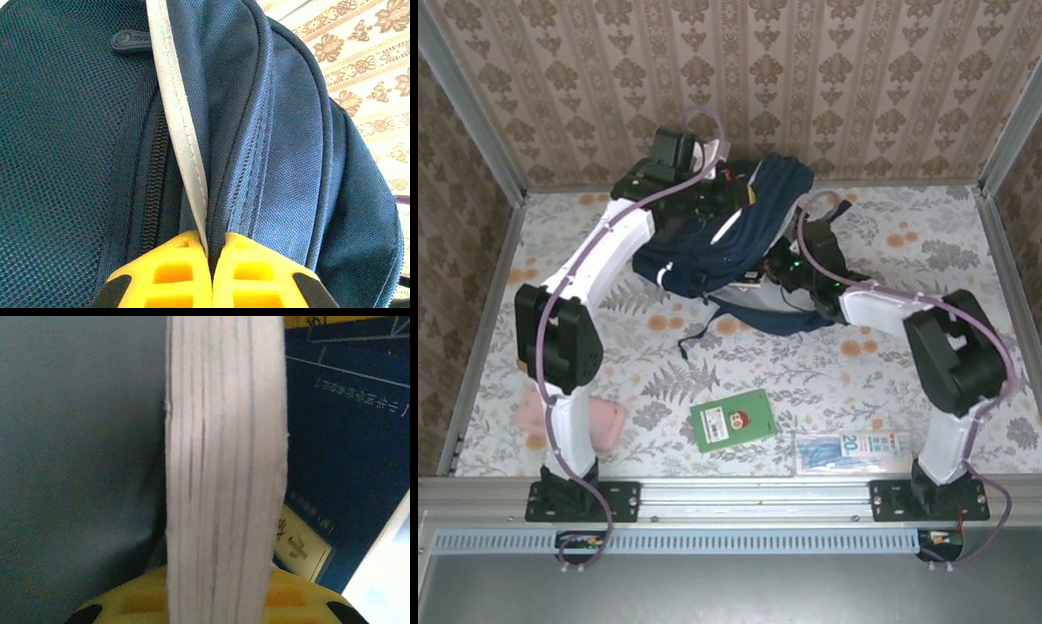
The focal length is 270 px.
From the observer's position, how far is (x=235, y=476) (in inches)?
1.95

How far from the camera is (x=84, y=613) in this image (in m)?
0.060

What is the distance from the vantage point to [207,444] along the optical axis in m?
0.050

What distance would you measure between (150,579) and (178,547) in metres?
0.031

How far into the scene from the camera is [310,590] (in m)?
0.067

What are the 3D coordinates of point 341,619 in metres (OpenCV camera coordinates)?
(0.029, 0.032, 0.056)

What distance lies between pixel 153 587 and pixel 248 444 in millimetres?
48

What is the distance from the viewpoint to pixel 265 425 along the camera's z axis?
4.9 cm

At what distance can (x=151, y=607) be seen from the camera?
0.071m

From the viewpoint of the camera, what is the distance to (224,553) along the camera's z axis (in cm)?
5.1

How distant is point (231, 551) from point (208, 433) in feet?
0.075

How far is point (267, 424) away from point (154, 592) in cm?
5.3

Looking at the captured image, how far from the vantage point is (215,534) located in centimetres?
5.1

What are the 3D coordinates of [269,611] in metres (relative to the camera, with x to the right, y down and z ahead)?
(0.015, 0.032, 0.059)

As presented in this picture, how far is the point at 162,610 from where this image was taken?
0.073m

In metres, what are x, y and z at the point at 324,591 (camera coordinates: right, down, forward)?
(0.030, 0.031, 0.067)

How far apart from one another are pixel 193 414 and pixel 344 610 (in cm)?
5.4
